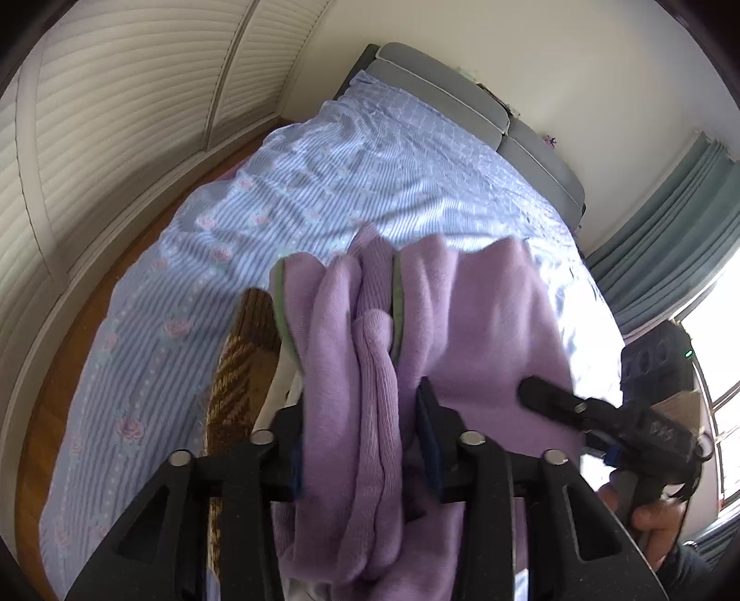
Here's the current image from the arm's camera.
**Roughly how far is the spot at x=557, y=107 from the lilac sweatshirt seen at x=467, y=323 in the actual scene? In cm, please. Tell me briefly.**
Just about 230.3 centimetres.

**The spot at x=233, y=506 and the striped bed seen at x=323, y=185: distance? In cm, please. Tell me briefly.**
The distance is about 41.0 centimetres.

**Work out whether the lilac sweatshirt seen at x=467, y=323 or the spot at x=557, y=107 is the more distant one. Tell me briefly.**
Farther: the spot at x=557, y=107

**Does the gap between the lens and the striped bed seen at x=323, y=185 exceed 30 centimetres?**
yes

